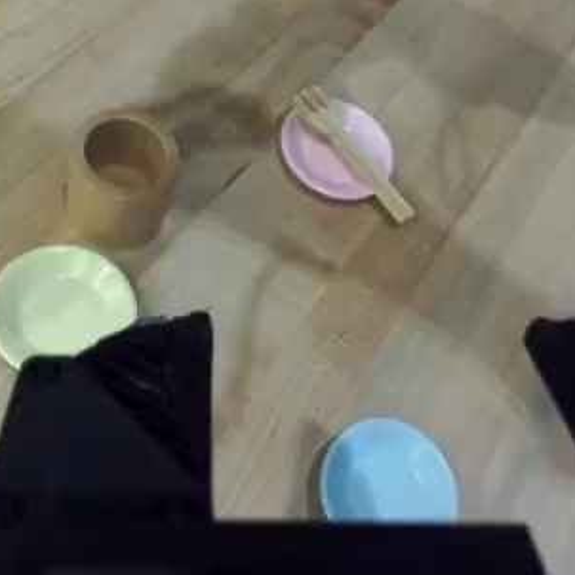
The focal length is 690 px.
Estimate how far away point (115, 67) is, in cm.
46.4
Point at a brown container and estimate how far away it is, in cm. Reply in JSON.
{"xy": [126, 160], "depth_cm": 40.4}
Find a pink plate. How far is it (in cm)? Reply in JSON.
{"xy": [317, 164], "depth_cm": 46.2}
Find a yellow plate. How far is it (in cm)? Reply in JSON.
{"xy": [61, 297], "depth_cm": 38.5}
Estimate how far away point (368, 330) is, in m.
0.425
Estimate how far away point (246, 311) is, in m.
0.411
